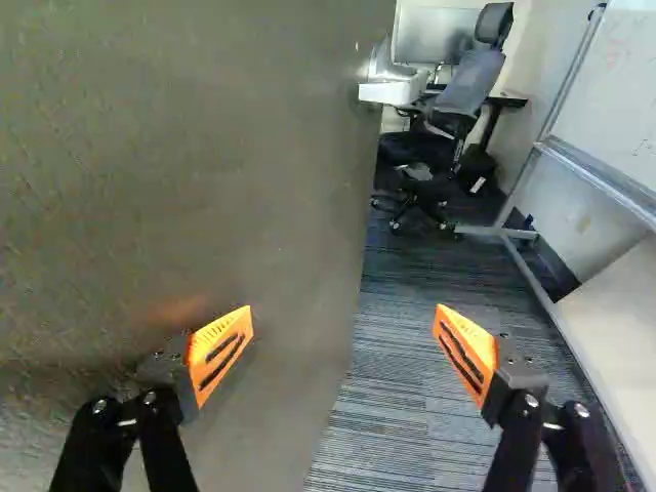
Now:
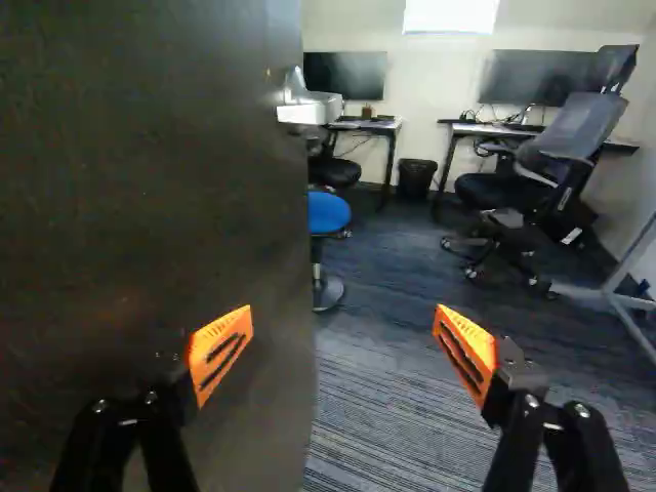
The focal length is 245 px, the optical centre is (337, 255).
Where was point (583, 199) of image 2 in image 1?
[488, 150]
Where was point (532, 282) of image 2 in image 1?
[442, 226]
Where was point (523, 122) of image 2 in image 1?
[435, 81]
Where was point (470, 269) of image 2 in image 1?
[393, 221]
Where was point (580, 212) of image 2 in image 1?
[484, 163]
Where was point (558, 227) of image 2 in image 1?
[465, 177]
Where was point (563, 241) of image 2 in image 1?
[471, 190]
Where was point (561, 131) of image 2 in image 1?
[458, 88]
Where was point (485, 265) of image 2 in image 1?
[406, 217]
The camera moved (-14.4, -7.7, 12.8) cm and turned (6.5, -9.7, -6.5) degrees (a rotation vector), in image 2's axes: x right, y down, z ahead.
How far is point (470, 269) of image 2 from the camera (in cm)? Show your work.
Same point in image 1: (393, 221)
Lens distortion: small
With the camera's turn undone = (393, 221) rotated by (-6.5, 9.7, 6.5) degrees = (440, 257)
Parallax in x = 440 - 470 = -30 px
Pixels from centre = 440 - 337 = 103 px
Depth = (focal length · move right - pixels from centre · move ahead) / parallax = (245 · (-14.4) - 103 · 12.8) / (-30) = (-3528 - 1318.4) / (-30) = -4846.4 / (-30) = 161.5 cm
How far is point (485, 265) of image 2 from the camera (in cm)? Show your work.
Same point in image 1: (406, 217)
Lens distortion: small
With the camera's turn undone = (406, 217) rotated by (-6.5, 9.7, 6.5) degrees = (455, 254)
Parallax in x = 455 - 485 = -30 px
Pixels from centre = 455 - 337 = 118 px
Depth = (focal length · move right - pixels from centre · move ahead) / parallax = (245 · (-14.4) - 118 · 12.8) / (-30) = (-3528 - 1510.4) / (-30) = -5038.4 / (-30) = 167.9 cm
